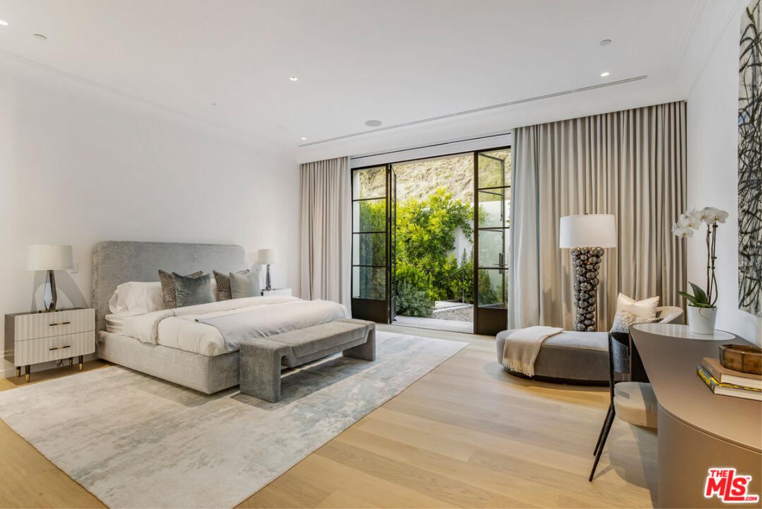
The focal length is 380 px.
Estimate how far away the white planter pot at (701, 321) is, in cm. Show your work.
Opposite edges: (687, 320), (715, 320)
Real size: about 16.3 cm
Size in the image = 715 - 687 = 28 px
Distance from the camera = focal length * real size / size in the image = 380 * 16.3 / 28 = 221.2 cm
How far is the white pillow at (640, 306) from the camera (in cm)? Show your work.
Opposite edges: (616, 304), (657, 307)
Real size: about 36.7 cm
Size in the image = sqrt((657 - 616)^2 + (307 - 304)^2) = 41 px
Distance from the camera = focal length * real size / size in the image = 380 * 36.7 / 41 = 340.1 cm
